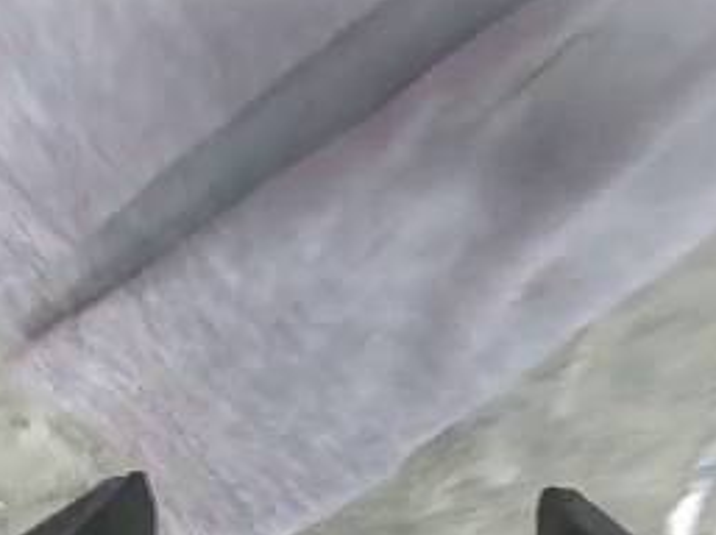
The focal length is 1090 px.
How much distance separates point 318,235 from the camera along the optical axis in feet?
0.694

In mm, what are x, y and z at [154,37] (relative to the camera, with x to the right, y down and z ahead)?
(-34, -38, 186)

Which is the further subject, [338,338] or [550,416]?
[550,416]

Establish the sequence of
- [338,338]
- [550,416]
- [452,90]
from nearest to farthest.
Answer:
[452,90]
[338,338]
[550,416]

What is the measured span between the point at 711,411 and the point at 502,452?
0.171 ft

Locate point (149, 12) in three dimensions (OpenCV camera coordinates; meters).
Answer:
(-0.034, -0.041, 0.184)

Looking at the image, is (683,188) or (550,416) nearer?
(683,188)

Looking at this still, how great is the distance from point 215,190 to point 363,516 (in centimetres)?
8.9

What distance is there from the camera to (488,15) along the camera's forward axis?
197 mm

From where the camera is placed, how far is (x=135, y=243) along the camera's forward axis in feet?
0.667

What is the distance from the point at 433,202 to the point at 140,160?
5.6cm

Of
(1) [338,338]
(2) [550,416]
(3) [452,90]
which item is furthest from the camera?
(2) [550,416]

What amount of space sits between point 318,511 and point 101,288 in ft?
0.247

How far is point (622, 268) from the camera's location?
0.755ft

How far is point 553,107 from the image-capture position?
0.685 feet

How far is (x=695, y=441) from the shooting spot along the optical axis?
25.9cm

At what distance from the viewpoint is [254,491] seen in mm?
238

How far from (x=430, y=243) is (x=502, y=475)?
0.066 m

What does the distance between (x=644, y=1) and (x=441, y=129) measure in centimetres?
4.3

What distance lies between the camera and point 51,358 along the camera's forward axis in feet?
0.694

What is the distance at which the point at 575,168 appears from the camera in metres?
0.216

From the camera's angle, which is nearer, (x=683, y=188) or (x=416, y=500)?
(x=683, y=188)

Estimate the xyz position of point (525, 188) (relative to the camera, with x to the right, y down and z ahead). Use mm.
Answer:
(33, -15, 216)
